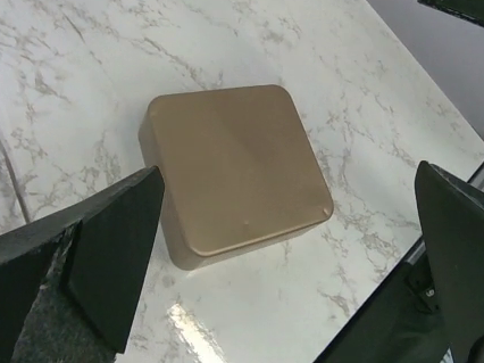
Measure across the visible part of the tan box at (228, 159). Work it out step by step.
Real span: about 18.4 cm
Edge pixels: (207, 91), (257, 247)
Span in the image = sqrt((257 - 207)^2 + (247 - 91)^2) = 164 px
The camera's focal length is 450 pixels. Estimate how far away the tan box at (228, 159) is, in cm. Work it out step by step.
Depth = focal length * real span / span in the image = 450 * 18.4 / 164 = 50.5 cm
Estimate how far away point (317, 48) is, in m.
0.734
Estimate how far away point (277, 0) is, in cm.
74.6
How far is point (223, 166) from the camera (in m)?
0.480
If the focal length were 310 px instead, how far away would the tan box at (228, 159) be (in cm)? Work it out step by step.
Depth = focal length * real span / span in the image = 310 * 18.4 / 164 = 34.8 cm
